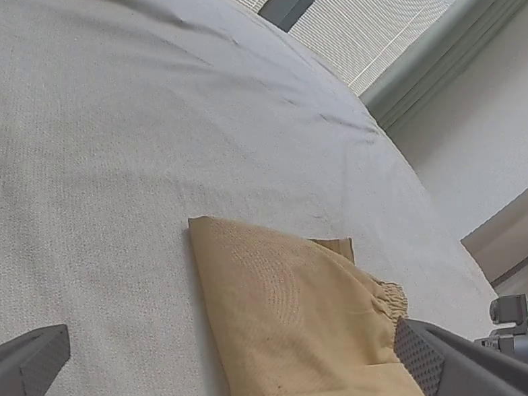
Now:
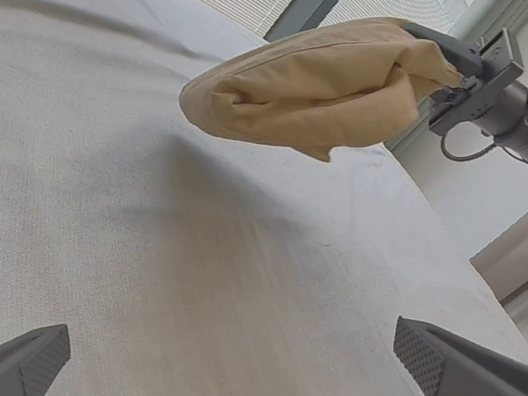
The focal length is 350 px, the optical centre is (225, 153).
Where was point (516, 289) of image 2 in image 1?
[506, 271]
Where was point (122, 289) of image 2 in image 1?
[105, 253]
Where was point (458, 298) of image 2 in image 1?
[449, 276]
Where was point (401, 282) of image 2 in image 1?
[392, 257]
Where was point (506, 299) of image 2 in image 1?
[496, 280]
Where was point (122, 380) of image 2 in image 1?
[103, 347]
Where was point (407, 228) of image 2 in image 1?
[399, 205]
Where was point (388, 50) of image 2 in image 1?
moved
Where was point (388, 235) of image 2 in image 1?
[380, 210]
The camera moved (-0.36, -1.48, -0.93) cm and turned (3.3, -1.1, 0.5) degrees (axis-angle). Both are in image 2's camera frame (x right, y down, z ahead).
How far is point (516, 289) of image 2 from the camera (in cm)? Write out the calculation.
In image 1: (506, 271)
Lens distortion: too large to triangulate
Depth by eye ≈ 179.6 cm
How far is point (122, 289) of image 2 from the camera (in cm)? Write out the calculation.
In image 1: (105, 253)
Lens distortion: too large to triangulate
Depth by eye ≈ 23.8 cm
